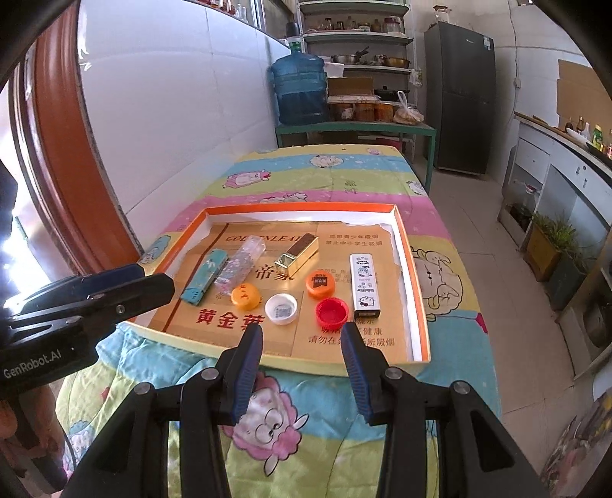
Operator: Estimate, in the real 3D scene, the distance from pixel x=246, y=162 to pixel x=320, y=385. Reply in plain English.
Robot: Somewhere around 64.0 cm.
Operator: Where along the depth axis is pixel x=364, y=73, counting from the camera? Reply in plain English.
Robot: Estimated at 159.1 cm.
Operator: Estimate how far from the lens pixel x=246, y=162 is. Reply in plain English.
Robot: Its depth is about 63.3 cm.
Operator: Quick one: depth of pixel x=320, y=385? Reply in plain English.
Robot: Estimated at 17.1 cm.
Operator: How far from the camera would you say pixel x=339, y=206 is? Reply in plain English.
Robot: It's about 31.6 cm away.
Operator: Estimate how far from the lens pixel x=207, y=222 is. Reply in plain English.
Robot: 36.0 cm or so.
